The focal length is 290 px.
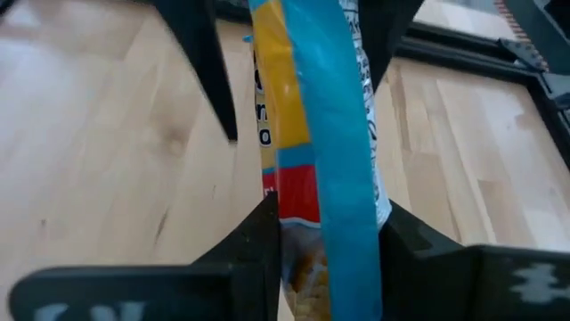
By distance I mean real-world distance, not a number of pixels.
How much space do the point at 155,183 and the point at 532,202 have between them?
1.354 feet

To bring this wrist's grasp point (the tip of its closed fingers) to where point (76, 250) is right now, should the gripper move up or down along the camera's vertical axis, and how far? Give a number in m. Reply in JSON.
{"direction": "down", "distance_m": 0.050}

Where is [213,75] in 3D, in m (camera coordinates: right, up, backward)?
(-0.029, 0.034, -0.116)

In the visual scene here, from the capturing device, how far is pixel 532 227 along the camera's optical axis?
31.7 cm

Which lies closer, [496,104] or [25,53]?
[25,53]

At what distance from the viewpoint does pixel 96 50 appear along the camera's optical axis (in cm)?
32.1

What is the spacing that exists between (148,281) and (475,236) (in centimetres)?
34.3

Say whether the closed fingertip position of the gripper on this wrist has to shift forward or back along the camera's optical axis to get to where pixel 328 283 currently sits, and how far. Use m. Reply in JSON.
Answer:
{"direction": "back", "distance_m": 0.036}

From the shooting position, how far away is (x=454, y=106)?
0.393 m

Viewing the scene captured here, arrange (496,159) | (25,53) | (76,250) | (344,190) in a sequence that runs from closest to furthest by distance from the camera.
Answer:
(344,190)
(76,250)
(25,53)
(496,159)

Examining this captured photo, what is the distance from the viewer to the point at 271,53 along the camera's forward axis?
0.073 meters

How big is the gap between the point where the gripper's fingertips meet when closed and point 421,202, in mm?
238

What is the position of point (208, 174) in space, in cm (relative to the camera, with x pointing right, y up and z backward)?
(-7.2, -1.3, -27.3)

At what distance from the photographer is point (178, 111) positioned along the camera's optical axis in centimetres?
30.2

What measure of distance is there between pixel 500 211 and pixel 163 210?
1.154ft

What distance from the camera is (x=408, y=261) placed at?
2.41 inches

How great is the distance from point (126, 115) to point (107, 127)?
0.022 m

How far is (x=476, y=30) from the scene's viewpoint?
501 mm

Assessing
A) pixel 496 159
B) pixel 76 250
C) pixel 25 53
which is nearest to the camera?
pixel 76 250

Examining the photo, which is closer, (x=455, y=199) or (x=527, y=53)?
(x=455, y=199)

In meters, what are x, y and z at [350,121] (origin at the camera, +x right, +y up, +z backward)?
(0.015, 0.009, -0.068)

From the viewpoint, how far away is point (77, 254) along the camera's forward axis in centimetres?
21.8

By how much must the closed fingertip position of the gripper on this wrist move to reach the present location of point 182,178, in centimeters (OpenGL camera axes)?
(-10.6, 0.2, -15.7)

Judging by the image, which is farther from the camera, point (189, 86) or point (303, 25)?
point (189, 86)

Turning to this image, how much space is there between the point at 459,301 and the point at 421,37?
0.486 m

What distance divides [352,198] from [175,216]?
0.214 m

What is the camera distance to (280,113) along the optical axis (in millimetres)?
74
